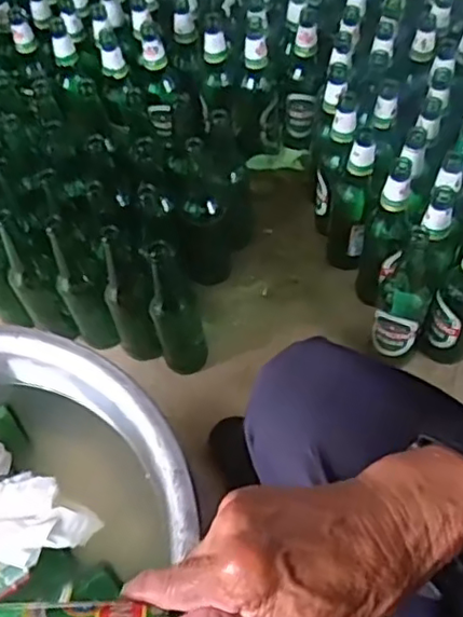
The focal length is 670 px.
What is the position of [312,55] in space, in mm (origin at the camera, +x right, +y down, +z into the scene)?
(137, -428, 1152)

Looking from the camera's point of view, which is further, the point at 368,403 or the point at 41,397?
the point at 41,397

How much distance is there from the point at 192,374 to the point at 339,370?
590 mm

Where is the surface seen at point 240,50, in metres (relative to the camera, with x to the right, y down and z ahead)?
(0.016, -0.463, 1.221)

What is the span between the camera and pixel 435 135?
0.968 m

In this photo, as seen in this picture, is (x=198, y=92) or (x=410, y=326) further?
(x=198, y=92)

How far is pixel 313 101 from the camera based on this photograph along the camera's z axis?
1.217 meters

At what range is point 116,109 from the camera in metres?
1.184

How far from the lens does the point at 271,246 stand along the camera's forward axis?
45.92 inches

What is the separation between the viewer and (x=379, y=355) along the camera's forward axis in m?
0.976

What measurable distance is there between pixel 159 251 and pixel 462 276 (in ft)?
1.292

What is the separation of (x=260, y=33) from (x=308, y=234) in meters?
0.341

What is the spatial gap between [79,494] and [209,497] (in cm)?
24.2

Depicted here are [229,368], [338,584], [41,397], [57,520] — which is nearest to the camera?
[338,584]

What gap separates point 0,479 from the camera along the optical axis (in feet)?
2.112

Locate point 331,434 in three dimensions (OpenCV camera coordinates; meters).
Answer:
(0.065, 0.082, 0.429)

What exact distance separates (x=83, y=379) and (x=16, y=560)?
7.01 inches

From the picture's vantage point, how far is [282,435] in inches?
17.91

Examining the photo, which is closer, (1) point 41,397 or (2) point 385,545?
(2) point 385,545

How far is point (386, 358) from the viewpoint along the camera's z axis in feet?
3.201

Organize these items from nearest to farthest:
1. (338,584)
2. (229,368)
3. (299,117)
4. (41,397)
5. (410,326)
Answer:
(338,584) → (41,397) → (410,326) → (229,368) → (299,117)

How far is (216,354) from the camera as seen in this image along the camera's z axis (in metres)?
1.029

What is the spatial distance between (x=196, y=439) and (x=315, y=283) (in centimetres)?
33.4
